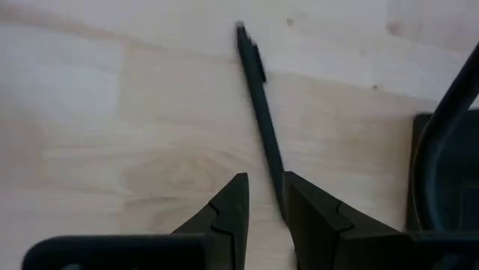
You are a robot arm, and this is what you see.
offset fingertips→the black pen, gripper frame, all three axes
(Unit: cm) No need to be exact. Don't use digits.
Left by one centimetre, then up by five centimetres, then forward by eight centimetres.
